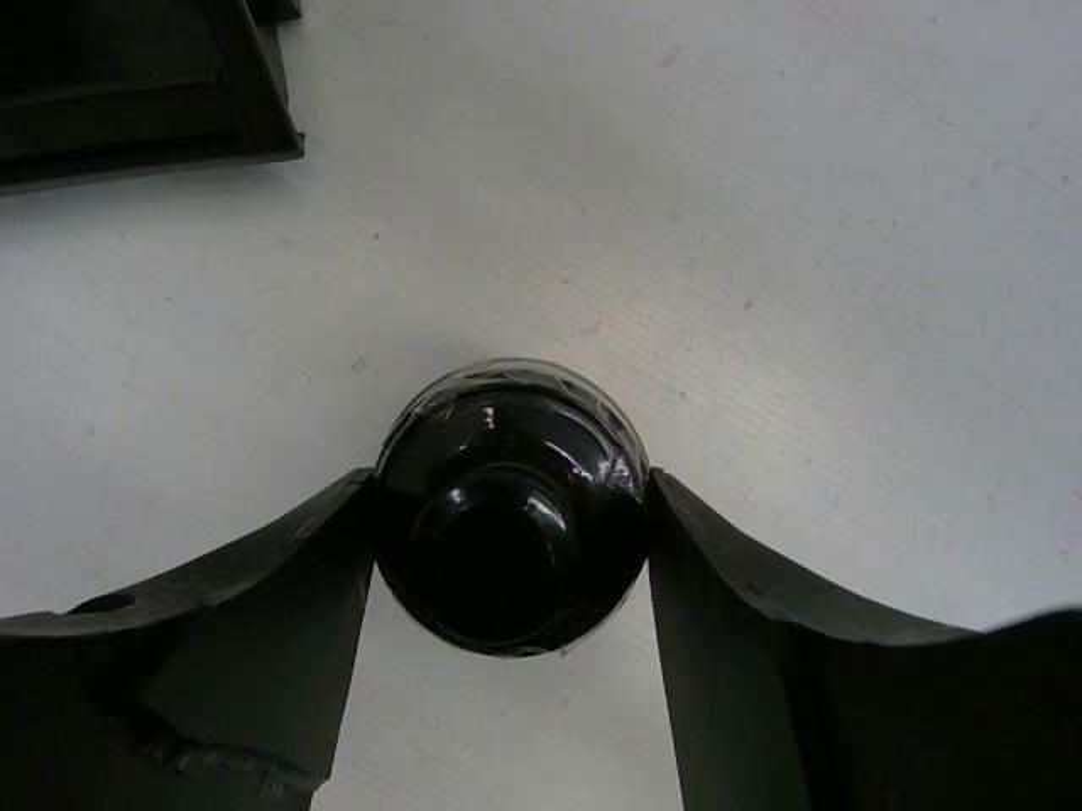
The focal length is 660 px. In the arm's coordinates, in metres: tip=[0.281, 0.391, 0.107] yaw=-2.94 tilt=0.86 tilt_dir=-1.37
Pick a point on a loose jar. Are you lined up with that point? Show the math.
Loose jar: pixel (508, 524)
Spot straight below the gripper: (513, 489)
Error right in the image ≈ 0.001 m
Error up in the image ≈ -0.001 m
Image right, in the arm's axes = (cos(yaw), sin(yaw)) = (cos(-2.94), sin(-2.94)) = (-0.980, -0.200)
Image up, in the arm's axes = (-sin(yaw), cos(yaw)) = (0.200, -0.980)
Move = error right · image right + error up · image up = 0.001 · (-0.980, -0.200) + (-0.001) · (0.200, -0.980) = (-0.001, 0.001) m
Target = tip + move = (0.281, 0.391) + (-0.001, 0.001) = (0.280, 0.392) m
Length of the move = √((-0.001)² + 0.001²) = 0.001 m
Lined up (within 0.02 m)? 0.001 < 0.02, so yes
